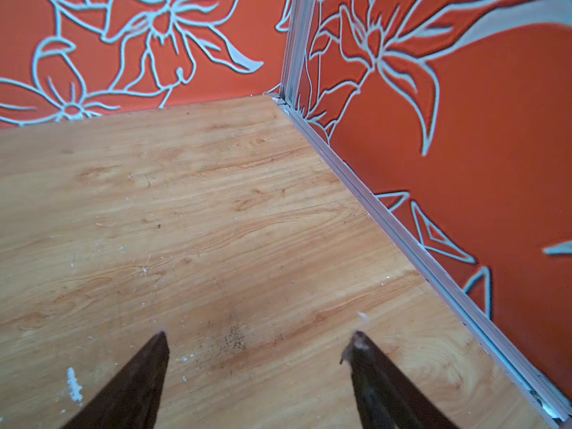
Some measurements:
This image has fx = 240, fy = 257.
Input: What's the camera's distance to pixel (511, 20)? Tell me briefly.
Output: Somewhere near 260 mm.
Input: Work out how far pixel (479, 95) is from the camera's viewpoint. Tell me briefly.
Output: The camera is 299 mm from pixel (479, 95).
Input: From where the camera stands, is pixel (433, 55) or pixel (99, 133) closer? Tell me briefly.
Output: pixel (433, 55)
